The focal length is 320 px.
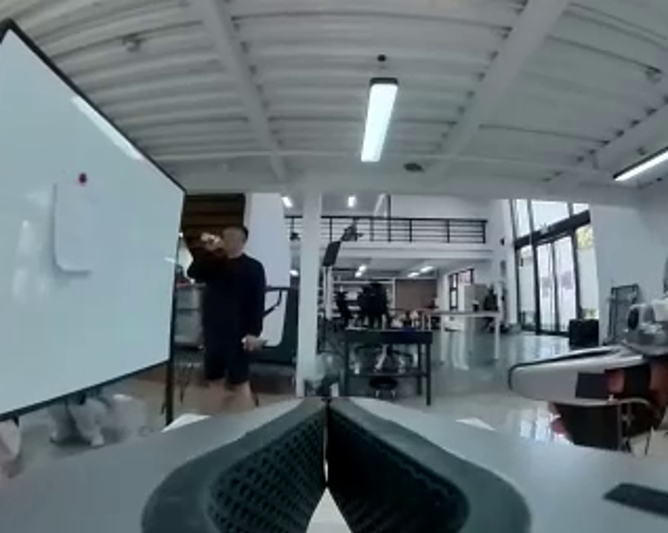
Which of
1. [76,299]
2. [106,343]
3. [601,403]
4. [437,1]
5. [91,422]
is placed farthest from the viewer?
[91,422]

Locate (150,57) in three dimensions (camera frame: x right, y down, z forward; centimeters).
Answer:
(-140.9, -159.1, 193.5)

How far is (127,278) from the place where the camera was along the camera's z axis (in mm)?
1090

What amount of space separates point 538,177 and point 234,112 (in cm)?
412.4

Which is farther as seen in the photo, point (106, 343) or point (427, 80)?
point (427, 80)

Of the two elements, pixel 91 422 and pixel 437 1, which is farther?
pixel 91 422

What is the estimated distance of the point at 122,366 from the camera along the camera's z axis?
1.058 metres

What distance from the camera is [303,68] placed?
2.200m

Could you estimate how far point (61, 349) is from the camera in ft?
2.384

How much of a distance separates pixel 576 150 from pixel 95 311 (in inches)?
181.60

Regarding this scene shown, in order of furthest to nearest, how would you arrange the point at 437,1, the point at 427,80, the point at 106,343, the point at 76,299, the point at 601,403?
the point at 427,80, the point at 437,1, the point at 106,343, the point at 76,299, the point at 601,403

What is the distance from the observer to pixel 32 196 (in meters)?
0.595

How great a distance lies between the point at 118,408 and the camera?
8.755 ft

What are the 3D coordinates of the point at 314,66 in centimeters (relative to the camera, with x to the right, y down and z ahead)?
(-14.7, -154.1, 217.3)

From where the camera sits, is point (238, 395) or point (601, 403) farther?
point (238, 395)

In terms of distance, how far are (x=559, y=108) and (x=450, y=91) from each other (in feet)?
3.724

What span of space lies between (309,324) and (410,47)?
10.385 feet

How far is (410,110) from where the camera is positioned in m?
2.735

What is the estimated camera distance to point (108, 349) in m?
0.967

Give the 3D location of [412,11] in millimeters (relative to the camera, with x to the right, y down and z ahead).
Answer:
(503, -1576, 1606)

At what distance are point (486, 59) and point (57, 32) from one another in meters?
3.168

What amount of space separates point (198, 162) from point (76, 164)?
3.611 meters

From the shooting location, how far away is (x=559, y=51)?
174.7 centimetres
